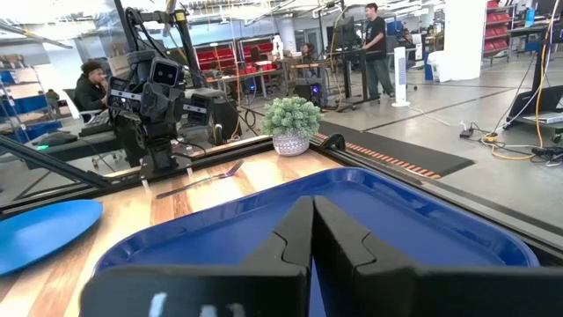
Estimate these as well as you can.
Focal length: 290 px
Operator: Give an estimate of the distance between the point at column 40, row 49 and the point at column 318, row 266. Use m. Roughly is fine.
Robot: The distance is about 5.20 meters.
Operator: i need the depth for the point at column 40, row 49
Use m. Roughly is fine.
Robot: Around 3.83 meters.
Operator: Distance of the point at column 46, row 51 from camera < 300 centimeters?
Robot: No.
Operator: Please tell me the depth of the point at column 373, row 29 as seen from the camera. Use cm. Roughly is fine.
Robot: 394 centimeters or so.
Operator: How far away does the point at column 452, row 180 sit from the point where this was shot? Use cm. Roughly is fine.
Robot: That's 205 centimeters.
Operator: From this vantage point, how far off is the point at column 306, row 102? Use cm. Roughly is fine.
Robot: That's 69 centimeters.
